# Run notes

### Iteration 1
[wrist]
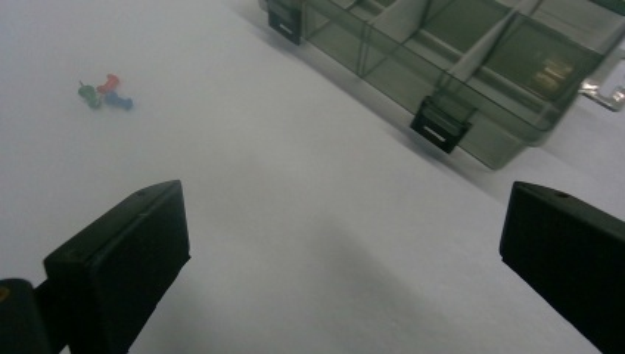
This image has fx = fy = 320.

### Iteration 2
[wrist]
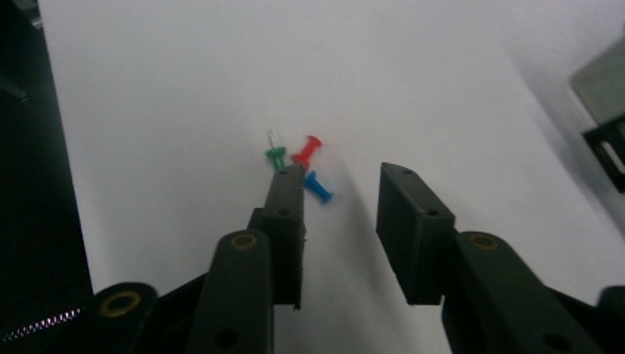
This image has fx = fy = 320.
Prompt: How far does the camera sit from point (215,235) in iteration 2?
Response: ~13.2 cm


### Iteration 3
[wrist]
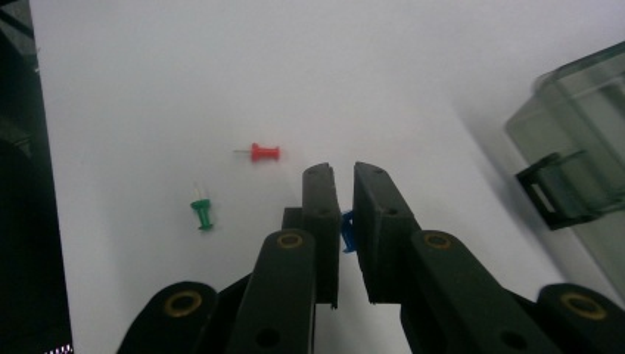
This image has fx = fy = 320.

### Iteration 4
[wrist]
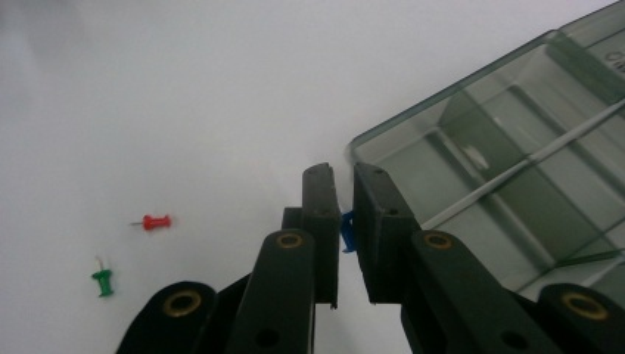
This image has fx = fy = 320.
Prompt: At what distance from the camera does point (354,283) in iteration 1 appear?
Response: ~14.9 cm


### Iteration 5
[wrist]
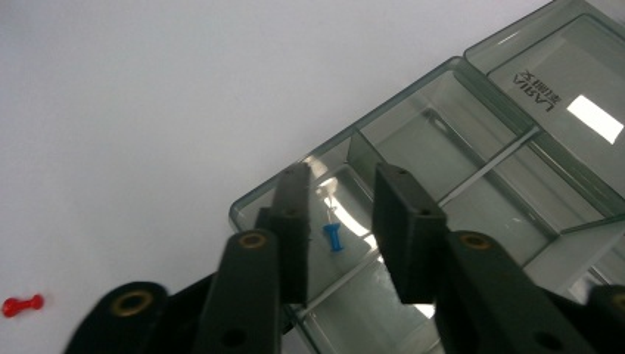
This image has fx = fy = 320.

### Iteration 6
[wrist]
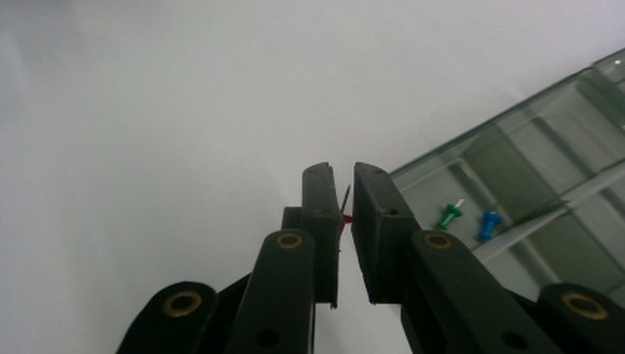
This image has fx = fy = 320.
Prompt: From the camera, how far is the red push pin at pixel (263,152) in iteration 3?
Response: ~15.6 cm

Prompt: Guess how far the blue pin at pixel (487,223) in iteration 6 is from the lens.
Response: ~17.0 cm

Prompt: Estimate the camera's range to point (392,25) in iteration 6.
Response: ~22.6 cm

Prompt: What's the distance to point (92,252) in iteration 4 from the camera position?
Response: ~18.1 cm

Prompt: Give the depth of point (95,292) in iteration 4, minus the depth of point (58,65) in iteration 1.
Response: -3.6 cm

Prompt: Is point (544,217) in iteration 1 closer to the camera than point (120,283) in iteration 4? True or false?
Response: true

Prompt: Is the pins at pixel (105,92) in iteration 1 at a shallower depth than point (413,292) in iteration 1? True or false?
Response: false

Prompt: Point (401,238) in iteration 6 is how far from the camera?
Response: ~7.5 cm

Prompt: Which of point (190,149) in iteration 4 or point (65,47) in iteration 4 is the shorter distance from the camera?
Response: point (190,149) in iteration 4

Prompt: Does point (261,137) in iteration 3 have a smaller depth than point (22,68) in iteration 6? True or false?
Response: true

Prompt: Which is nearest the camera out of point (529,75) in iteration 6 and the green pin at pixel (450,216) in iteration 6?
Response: the green pin at pixel (450,216) in iteration 6

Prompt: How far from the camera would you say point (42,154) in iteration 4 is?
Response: ~20.9 cm

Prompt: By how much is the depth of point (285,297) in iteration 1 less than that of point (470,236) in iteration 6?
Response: 2.4 cm

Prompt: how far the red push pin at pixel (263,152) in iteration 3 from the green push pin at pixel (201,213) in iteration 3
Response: ~4.1 cm

